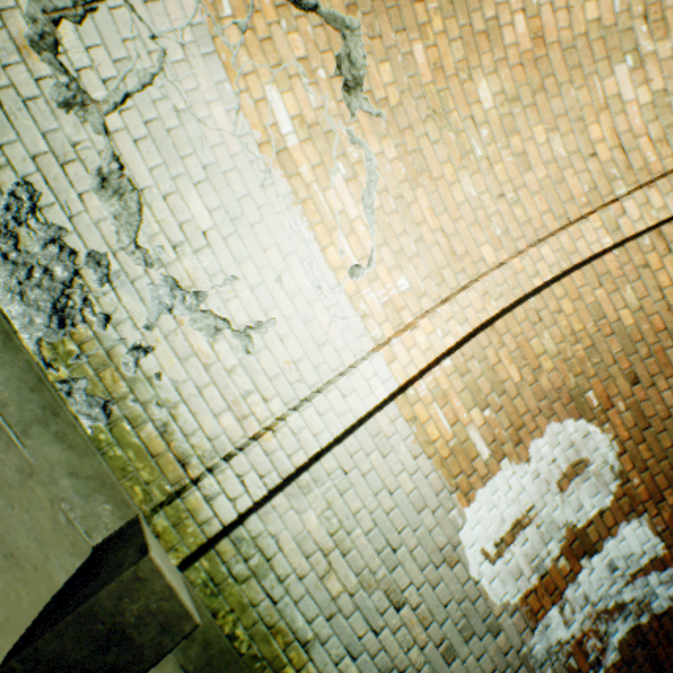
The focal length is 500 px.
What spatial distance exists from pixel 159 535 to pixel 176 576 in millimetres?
383

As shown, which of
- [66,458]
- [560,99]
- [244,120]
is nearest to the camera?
[66,458]

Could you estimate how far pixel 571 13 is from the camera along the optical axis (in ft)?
10.2

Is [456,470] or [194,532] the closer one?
[194,532]

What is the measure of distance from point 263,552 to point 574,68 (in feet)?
12.5

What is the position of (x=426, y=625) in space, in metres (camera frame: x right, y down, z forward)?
(0.63, 1.90, 3.49)

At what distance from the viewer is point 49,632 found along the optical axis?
1971mm

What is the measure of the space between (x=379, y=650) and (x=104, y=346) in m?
2.48

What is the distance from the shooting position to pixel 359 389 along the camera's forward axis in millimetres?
3216

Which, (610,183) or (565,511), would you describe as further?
(565,511)

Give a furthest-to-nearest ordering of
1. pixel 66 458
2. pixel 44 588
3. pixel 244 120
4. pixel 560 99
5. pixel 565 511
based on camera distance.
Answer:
pixel 565 511 > pixel 560 99 > pixel 244 120 > pixel 66 458 > pixel 44 588

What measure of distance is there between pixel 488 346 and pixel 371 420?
3.60 ft

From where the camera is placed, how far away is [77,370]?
2.80 m

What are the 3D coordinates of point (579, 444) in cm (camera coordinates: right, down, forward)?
(199, 87, 396)

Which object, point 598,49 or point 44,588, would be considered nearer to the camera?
point 44,588

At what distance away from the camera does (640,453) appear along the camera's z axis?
13.1ft

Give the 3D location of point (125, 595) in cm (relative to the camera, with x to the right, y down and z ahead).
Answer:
(-75, 93, 206)

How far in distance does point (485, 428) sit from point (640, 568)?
193 centimetres

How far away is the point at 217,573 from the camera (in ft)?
9.97

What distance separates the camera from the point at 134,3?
2620 mm

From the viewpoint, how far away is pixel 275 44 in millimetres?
3021

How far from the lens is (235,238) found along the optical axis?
10.2ft

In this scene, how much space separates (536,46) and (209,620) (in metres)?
4.11
